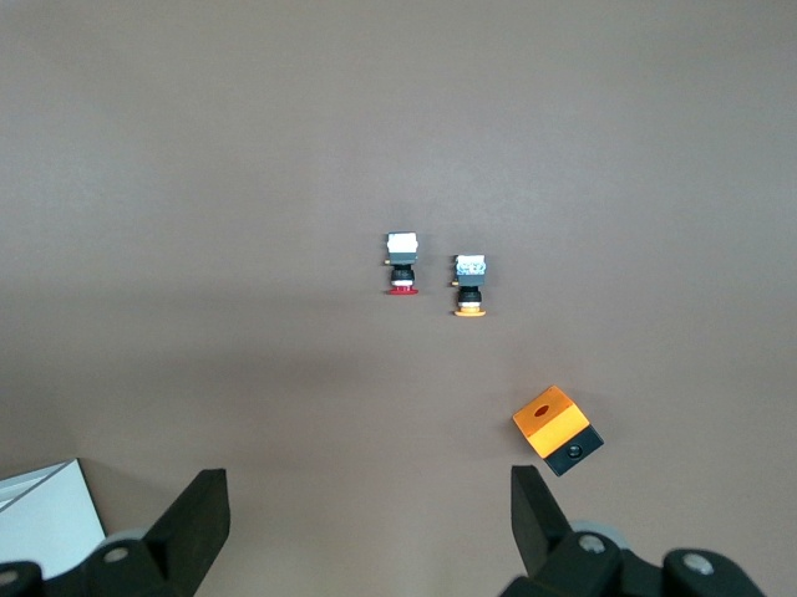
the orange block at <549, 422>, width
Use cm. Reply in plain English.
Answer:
7.0 centimeters, roughly.
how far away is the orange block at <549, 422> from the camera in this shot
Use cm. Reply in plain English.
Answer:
Maybe 57.5 centimeters.
